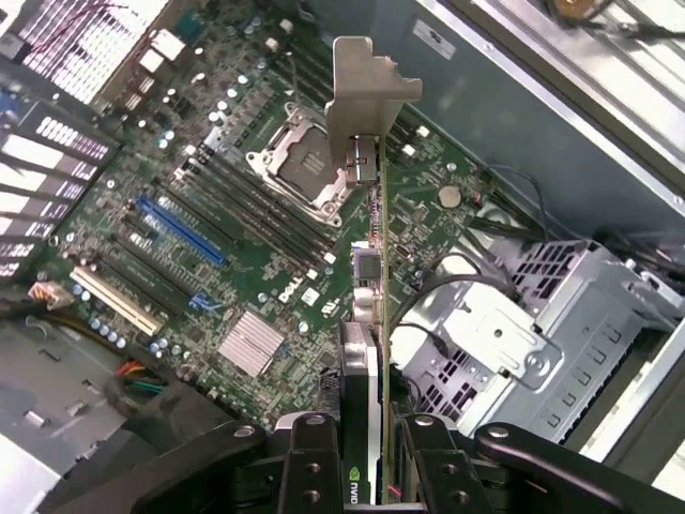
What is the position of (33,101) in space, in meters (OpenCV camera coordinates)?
(-0.190, -0.099, 0.257)

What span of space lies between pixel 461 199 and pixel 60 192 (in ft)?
1.106

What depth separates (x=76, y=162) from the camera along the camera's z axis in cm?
32.7

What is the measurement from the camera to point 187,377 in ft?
1.184

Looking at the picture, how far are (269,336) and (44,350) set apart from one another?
167 mm

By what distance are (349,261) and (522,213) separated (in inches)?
6.76

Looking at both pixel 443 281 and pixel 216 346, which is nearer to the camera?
pixel 443 281

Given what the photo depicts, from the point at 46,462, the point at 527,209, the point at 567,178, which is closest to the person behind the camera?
the point at 46,462

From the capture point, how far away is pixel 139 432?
0.259 m

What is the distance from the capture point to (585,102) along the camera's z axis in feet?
0.755

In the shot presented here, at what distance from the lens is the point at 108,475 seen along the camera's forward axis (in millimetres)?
234

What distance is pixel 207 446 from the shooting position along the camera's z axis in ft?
0.303

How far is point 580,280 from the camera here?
11.95 inches

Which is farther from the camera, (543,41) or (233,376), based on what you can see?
(543,41)

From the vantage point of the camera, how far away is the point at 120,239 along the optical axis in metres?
0.366

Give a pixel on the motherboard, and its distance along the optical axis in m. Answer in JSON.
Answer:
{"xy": [215, 215], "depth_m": 0.368}

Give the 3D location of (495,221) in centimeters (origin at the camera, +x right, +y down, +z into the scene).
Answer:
(14.2, -3.8, 39.0)

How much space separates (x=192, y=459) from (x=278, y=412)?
0.990 ft
